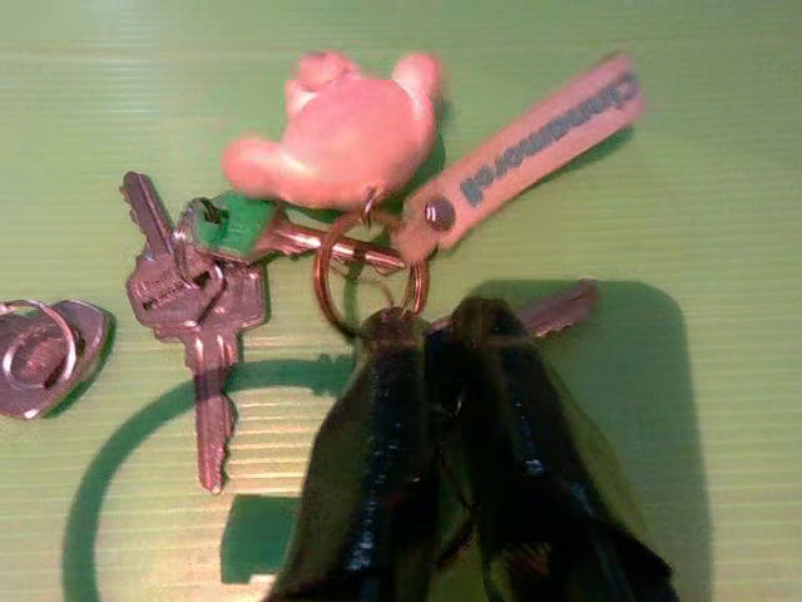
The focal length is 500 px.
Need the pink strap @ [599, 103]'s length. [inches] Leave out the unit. 2.7
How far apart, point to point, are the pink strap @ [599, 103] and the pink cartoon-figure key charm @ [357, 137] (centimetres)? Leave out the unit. 5.6
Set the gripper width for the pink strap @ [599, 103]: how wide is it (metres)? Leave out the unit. 0.014
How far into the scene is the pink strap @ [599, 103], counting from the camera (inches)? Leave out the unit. 4.5
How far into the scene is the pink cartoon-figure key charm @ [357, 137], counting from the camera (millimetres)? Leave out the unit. 106
